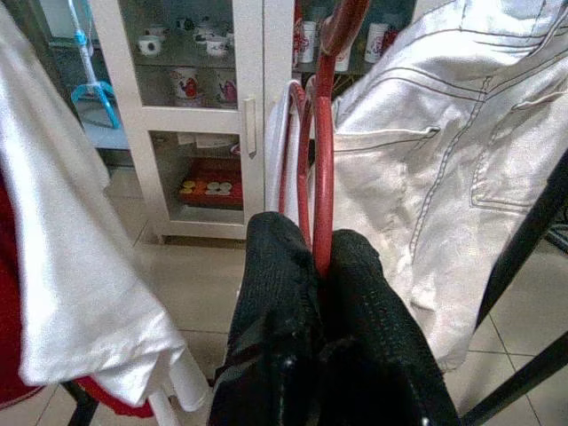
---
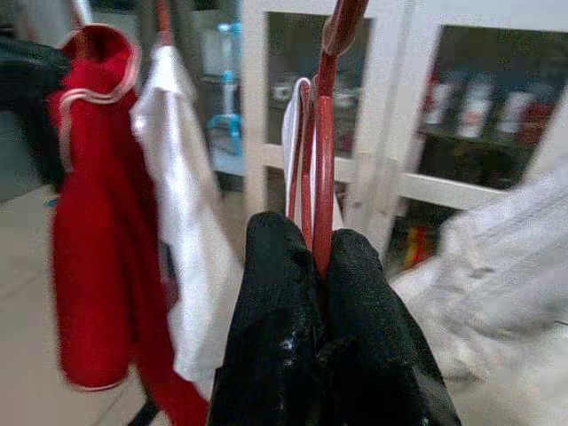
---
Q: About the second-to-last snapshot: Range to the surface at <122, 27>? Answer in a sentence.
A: The surface at <122, 27> is at a depth of 76.0 centimetres.
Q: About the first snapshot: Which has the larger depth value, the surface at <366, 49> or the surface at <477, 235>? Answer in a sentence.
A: Ranking the surface at <366, 49> and the surface at <477, 235> by depth, the farther comes out as the surface at <366, 49>.
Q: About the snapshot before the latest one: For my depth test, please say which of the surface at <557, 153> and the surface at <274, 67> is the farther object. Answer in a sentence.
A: As for the surface at <557, 153> and the surface at <274, 67>, the farther away is the surface at <274, 67>.
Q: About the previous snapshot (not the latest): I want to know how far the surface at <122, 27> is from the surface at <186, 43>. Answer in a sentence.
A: The distance separating the surface at <122, 27> and the surface at <186, 43> is roughly 15.2 centimetres.
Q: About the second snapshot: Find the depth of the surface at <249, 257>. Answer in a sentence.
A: The depth of the surface at <249, 257> is 7.7 centimetres.
